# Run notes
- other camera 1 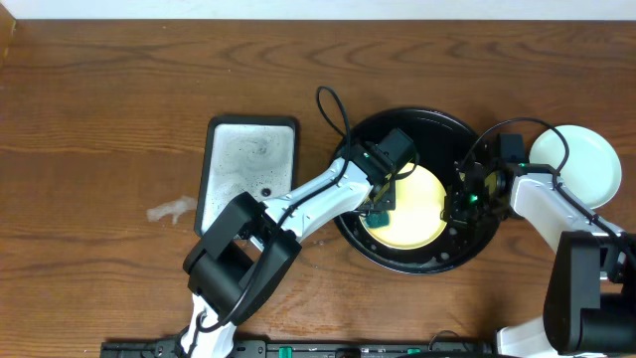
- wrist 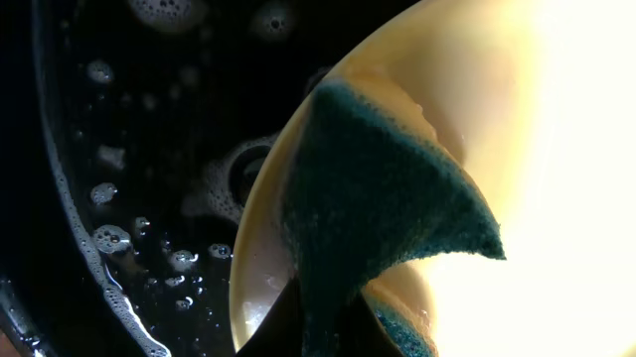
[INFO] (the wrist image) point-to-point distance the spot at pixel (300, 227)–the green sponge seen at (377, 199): 22mm
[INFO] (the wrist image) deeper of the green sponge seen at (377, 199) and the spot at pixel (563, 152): the spot at pixel (563, 152)
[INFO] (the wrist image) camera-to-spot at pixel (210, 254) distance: 97mm
